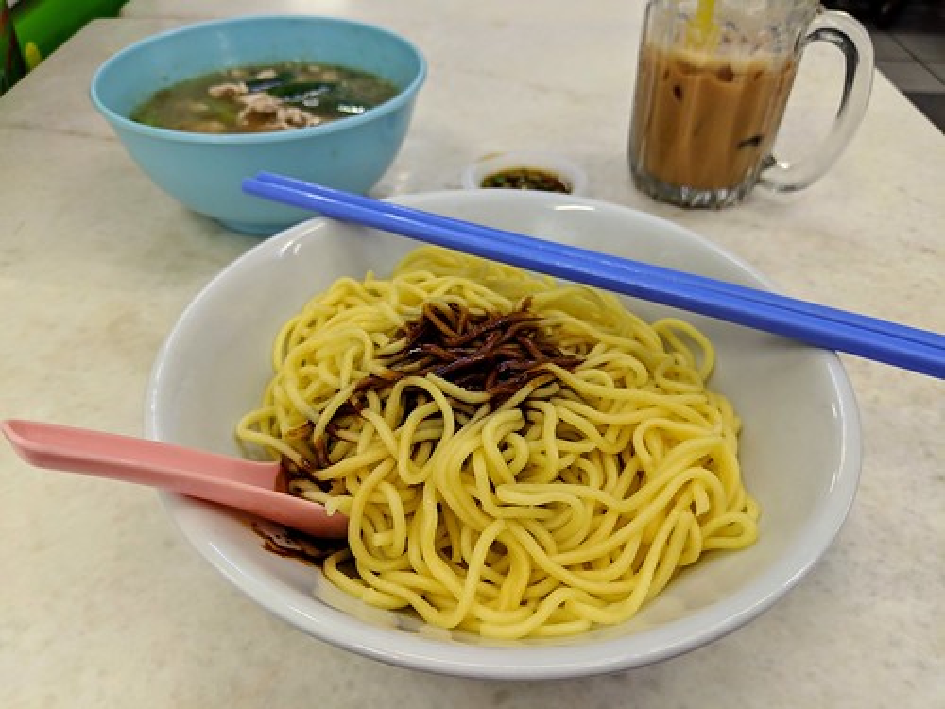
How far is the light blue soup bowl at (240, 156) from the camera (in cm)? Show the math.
Opposite edges: (90, 97), (426, 76)
Actual span ≈ 15.7 cm
Span in the image = √((426 − 90)² + (97 − 76)²) = 337 px
Focal length ≈ 780 px
Depth = focal length × actual span ÷ span in the image = 780 × 15.7 ÷ 337 = 36.3 cm
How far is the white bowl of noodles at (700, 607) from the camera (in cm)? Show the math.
Opposite edges: (144, 433), (859, 433)
Actual span ≈ 20.8 cm
Span in the image = 859 − 144 = 715 px
Depth = focal length × actual span ÷ span in the image = 780 × 20.8 ÷ 715 = 22.7 cm
